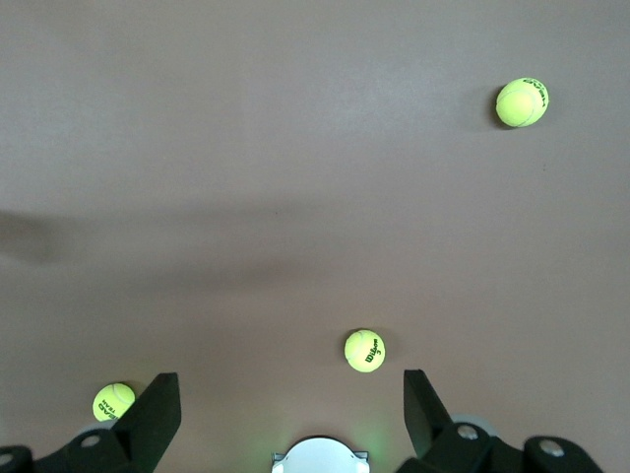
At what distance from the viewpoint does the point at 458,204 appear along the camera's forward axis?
61.2 centimetres

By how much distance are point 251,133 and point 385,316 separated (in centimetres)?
38.0

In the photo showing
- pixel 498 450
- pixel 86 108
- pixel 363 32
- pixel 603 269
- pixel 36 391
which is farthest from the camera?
pixel 36 391

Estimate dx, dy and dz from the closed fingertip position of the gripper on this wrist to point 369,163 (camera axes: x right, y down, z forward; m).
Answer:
(0.093, -0.177, 0.435)

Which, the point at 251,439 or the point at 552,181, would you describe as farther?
the point at 251,439

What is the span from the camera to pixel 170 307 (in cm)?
67.1

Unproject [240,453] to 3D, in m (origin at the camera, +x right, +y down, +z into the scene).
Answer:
(-0.152, 0.427, 0.749)

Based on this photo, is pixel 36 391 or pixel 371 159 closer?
pixel 371 159

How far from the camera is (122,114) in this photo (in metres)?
0.587

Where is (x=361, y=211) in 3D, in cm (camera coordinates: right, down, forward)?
(7.2, -4.3, 61.8)

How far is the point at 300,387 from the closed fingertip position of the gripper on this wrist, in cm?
58.5

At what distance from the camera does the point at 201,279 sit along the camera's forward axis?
2.151 feet

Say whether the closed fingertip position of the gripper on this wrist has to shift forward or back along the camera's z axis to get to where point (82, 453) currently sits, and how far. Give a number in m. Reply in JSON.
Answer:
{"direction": "back", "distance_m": 0.066}

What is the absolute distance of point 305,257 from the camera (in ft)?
2.104

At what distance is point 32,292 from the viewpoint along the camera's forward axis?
26.29 inches

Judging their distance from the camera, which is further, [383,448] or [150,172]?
[383,448]

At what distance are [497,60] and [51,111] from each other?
68.3cm

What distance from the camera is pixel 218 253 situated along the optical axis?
64.3 centimetres

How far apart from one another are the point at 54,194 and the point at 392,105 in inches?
22.17

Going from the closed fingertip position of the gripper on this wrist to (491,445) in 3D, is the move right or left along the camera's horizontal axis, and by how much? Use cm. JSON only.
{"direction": "right", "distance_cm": 5.7}

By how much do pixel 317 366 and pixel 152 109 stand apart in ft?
1.682

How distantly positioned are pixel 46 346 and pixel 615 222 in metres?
1.013

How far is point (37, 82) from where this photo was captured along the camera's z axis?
57.7 centimetres

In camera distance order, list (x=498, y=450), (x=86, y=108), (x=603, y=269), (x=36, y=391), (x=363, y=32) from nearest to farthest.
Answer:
(x=498, y=450) < (x=363, y=32) < (x=86, y=108) < (x=603, y=269) < (x=36, y=391)

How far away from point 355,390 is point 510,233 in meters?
0.390

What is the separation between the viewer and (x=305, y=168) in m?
0.602

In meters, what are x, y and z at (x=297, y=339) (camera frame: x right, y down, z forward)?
(-0.035, 0.181, 0.681)
